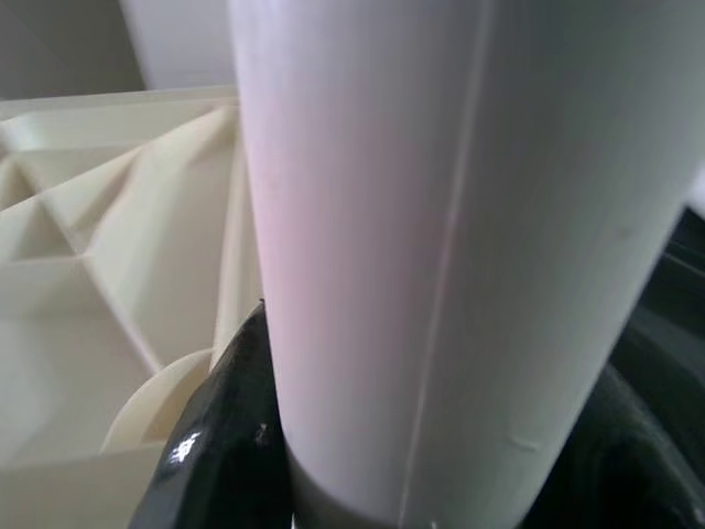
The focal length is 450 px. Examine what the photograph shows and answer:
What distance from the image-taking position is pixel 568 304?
5.4 centimetres

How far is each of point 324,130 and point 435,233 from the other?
0.02m

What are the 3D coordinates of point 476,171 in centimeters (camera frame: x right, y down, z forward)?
(1.3, -0.9, 4.7)

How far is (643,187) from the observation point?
0.156ft

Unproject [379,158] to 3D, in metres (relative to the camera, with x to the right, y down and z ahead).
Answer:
(0.003, -0.011, 0.048)

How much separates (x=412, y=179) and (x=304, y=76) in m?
0.02

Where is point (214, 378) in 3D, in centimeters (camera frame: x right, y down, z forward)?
(-1.9, 1.7, 6.2)

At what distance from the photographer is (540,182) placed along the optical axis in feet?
0.15

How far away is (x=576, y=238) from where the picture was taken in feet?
0.16

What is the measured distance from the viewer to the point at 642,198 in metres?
0.05

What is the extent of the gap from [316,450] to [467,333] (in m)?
0.02

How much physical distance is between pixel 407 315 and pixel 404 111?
0.079 feet

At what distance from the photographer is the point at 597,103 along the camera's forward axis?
4.3cm

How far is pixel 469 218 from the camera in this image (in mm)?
49

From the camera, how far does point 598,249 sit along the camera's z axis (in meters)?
0.05

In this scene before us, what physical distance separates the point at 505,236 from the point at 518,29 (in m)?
0.02

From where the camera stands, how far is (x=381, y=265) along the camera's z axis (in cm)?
5.3
